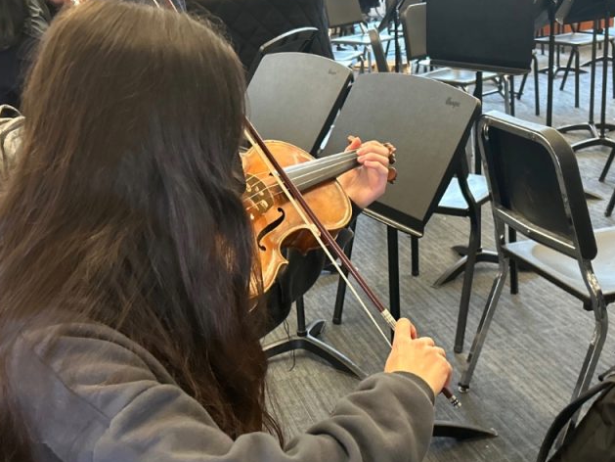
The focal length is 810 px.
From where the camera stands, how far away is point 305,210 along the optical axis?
1.26 m

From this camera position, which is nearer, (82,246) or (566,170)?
(82,246)

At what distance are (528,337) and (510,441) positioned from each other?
54cm

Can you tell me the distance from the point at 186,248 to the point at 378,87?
152 centimetres

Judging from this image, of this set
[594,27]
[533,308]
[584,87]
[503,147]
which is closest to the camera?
[503,147]

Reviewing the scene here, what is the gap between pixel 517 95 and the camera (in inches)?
209

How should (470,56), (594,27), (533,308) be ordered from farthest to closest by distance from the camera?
(594,27) > (470,56) > (533,308)

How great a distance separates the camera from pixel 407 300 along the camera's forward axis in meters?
2.74

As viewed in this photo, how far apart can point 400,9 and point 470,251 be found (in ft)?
10.6

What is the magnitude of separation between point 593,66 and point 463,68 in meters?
1.48

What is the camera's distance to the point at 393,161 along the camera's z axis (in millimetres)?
1836

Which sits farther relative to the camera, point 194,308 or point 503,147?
point 503,147

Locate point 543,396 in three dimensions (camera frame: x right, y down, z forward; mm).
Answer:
(626, 441, 2136)

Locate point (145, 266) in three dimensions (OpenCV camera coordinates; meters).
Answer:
(-0.14, 0.03, 0.72)

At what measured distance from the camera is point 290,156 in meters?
1.82

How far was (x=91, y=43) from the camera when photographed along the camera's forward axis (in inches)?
28.6

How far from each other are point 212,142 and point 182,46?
0.09 m

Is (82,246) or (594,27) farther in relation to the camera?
(594,27)

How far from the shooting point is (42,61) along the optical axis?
76 centimetres

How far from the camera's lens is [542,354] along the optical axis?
234 centimetres

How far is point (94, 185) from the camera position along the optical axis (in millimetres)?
711

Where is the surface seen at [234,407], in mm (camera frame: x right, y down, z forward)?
(-73, 175, 801)

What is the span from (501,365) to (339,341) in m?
0.51
